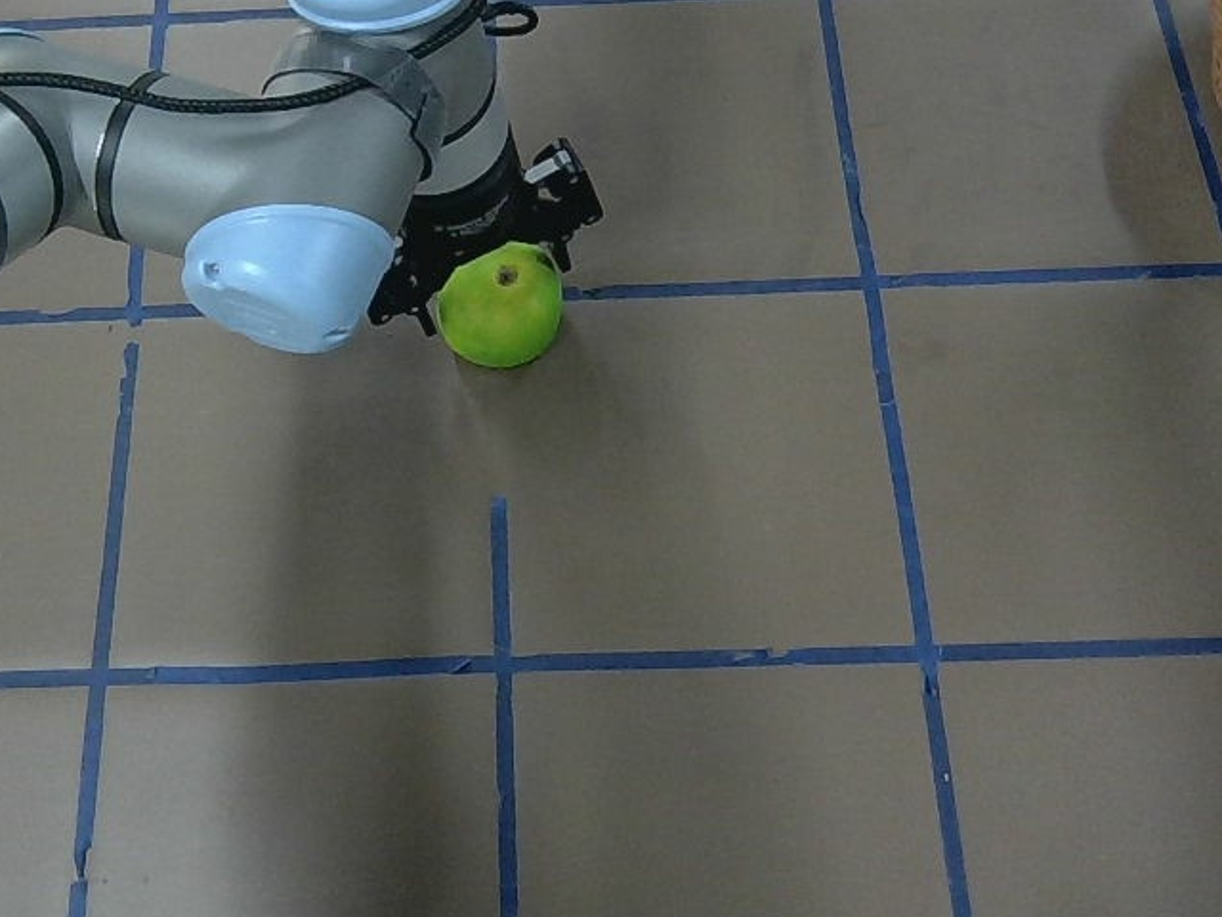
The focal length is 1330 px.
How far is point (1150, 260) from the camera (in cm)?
86.9
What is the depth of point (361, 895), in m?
0.740
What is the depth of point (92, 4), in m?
0.999
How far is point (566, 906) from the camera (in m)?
0.725
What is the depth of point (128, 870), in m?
0.747
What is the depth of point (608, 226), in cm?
90.3
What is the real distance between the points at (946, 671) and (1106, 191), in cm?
35.0
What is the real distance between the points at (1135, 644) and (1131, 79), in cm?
39.4
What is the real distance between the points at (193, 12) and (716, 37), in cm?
38.5
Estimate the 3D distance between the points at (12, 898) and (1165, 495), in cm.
71.2
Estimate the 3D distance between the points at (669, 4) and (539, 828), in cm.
57.6
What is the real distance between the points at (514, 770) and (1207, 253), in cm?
55.6
